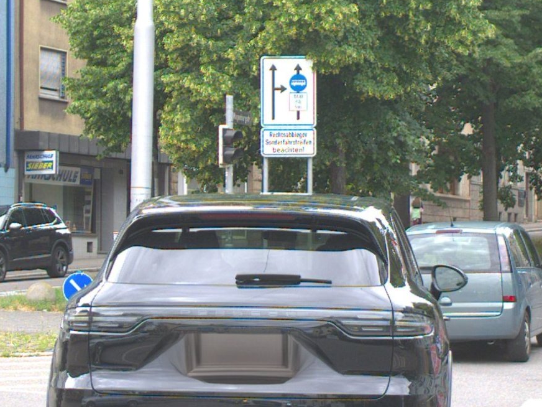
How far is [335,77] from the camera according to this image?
3372cm

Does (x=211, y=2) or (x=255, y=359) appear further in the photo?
(x=211, y=2)

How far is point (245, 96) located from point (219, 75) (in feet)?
3.12

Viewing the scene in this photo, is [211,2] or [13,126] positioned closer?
[211,2]

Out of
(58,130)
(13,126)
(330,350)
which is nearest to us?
(330,350)

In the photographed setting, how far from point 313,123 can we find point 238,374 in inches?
976

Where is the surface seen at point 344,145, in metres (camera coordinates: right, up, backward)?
(1.23, 0.97, -35.81)

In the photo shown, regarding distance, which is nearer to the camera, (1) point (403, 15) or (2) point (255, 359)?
(2) point (255, 359)

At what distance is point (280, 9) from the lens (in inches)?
1375

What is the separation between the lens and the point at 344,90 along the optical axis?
36.1m

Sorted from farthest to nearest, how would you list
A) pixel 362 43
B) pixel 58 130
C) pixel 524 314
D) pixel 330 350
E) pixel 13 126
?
1. pixel 58 130
2. pixel 13 126
3. pixel 362 43
4. pixel 524 314
5. pixel 330 350

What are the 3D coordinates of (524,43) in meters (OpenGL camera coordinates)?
(4.64, 2.89, -39.22)

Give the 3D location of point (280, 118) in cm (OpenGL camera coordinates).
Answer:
(15, 135, -3418)

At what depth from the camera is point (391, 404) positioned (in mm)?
9438

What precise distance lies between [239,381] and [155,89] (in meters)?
27.6

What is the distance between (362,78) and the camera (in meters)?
35.3

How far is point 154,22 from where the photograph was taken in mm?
37698

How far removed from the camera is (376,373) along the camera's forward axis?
9.44m

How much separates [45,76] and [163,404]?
46.4 metres

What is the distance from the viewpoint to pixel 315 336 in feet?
30.6

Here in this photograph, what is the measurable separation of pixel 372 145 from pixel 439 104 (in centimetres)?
134

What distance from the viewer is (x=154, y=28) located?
36.7 meters

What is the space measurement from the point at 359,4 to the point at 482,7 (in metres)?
4.46
